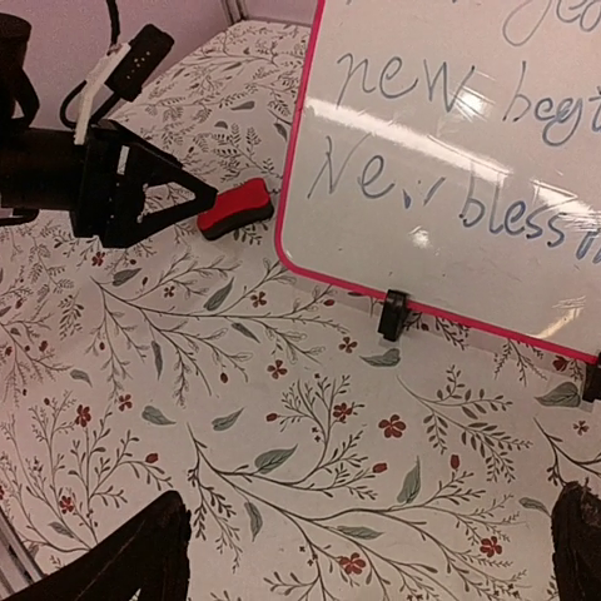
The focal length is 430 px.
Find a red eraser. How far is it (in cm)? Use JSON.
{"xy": [244, 205], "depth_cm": 35.8}
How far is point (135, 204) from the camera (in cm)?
23.9
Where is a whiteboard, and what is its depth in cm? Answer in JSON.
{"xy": [540, 168], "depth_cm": 24.2}
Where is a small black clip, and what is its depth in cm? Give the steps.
Position in the image: (395, 309)
Endpoints: (389, 341), (400, 292)
Span in the image = √((400 - 389)² + (341 - 292)²) = 50 px
Physical span ≈ 3.4 cm
Distance = focal length · physical span / span in the image = 430 · 3.4 / 50 = 29.2 cm
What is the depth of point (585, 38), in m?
0.209
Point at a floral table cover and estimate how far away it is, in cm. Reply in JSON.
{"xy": [344, 463], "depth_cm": 26.7}
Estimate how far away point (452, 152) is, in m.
0.258
